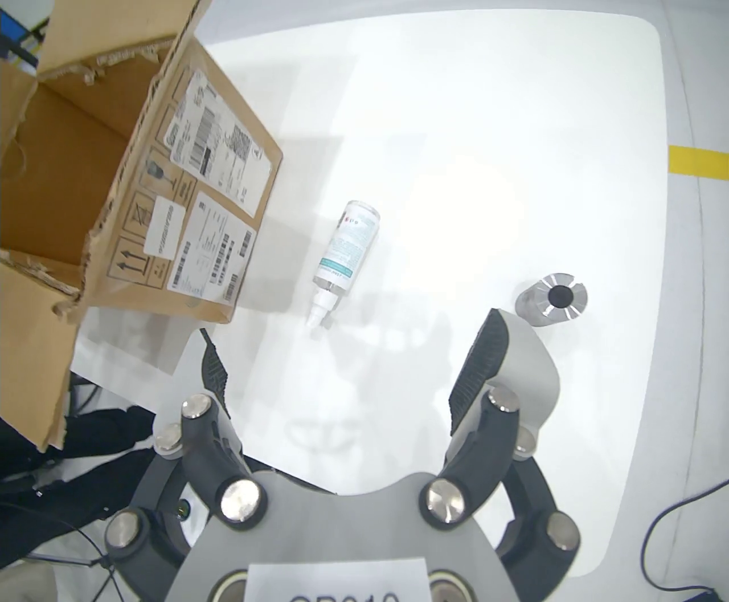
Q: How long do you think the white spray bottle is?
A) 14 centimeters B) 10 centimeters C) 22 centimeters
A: A
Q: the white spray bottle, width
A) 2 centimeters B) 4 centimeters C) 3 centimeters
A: B
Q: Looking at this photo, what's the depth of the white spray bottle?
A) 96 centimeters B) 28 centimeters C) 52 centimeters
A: B
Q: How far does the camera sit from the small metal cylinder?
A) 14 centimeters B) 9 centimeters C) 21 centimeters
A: C
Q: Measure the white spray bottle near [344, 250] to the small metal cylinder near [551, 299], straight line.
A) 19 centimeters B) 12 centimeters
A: A
